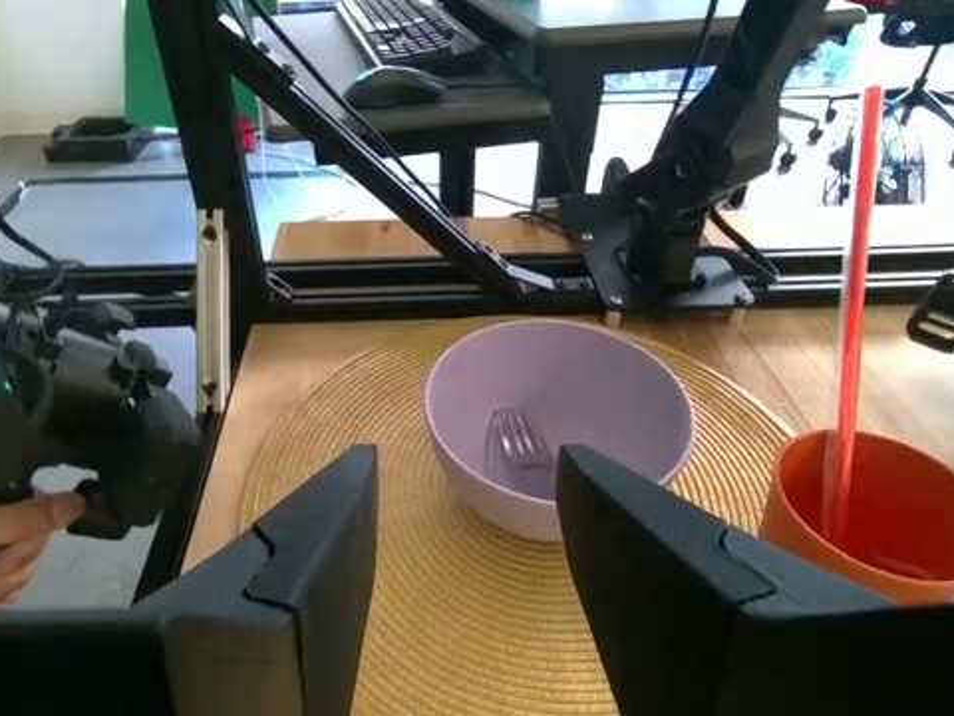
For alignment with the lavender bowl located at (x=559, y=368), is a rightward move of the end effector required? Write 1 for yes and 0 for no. 1
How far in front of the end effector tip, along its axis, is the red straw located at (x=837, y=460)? 159mm.
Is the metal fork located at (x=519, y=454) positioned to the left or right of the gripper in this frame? Right.
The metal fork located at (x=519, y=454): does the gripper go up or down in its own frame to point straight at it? Down.
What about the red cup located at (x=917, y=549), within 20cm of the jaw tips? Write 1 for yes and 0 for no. 0
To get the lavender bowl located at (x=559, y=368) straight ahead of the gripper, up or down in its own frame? Down.
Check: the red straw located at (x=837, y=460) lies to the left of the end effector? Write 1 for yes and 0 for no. 0
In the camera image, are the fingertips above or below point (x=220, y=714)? Above.
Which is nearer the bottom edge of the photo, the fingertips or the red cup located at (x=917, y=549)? The red cup located at (x=917, y=549).
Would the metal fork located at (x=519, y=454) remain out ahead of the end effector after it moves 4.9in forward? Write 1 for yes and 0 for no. 1
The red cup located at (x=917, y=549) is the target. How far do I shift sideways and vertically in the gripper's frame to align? Right 209mm; down 121mm.
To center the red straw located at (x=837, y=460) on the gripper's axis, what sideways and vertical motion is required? Right 180mm; down 89mm.
